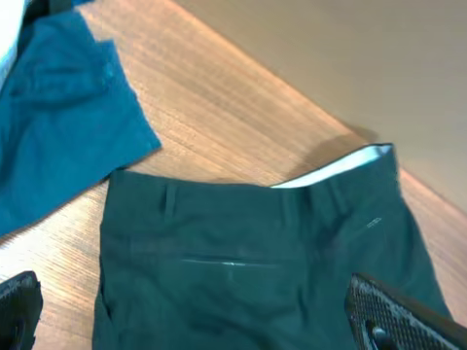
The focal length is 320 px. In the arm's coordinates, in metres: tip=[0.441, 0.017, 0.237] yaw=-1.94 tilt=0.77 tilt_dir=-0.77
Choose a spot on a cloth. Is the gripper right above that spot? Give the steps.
Cloth: at (231, 258)
Going straight down, the gripper lands at: (107, 262)
Offset right in the image ≈ 0.135 m
Offset up in the image ≈ 0.005 m
Image right, in the arm's axes = (cos(yaw), sin(yaw)) = (cos(-1.94), sin(-1.94)) = (-0.361, -0.933)
Image up, in the arm's axes = (-sin(yaw), cos(yaw)) = (0.933, -0.361)
Move = offset right * image right + offset up * image up = 0.135 * (-0.361, -0.933) + 0.005 * (0.933, -0.361) = (-0.044, -0.128) m
Target = tip + move = (0.441, 0.017) + (-0.044, -0.128) = (0.397, -0.111) m
Length of the move = sqrt((-0.044)^2 + (-0.128)^2) = 0.135 m
Lined up (within 0.02 m)? 0.135 >= 0.02, so no
